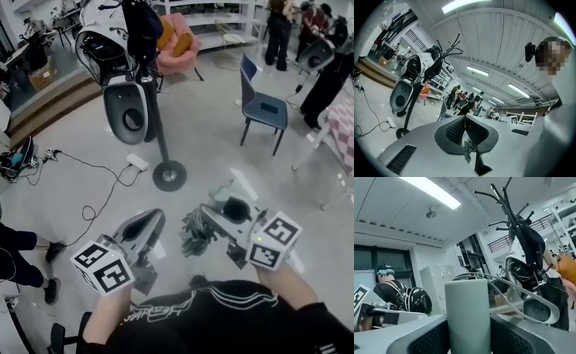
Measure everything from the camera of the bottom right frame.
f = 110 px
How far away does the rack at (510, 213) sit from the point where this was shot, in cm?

62.5 centimeters

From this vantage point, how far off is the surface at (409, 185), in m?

1.500 meters

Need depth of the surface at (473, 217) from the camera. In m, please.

3.059 meters

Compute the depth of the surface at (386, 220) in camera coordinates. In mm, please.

2054 millimeters

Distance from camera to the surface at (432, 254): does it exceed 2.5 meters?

yes

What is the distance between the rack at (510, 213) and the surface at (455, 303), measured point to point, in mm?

714 millimeters

